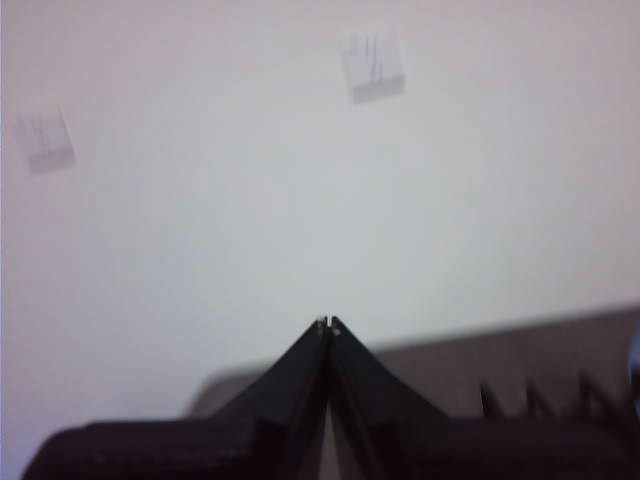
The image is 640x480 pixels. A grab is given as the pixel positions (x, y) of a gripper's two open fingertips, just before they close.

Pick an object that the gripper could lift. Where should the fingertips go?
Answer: [[474, 415], [503, 410]]

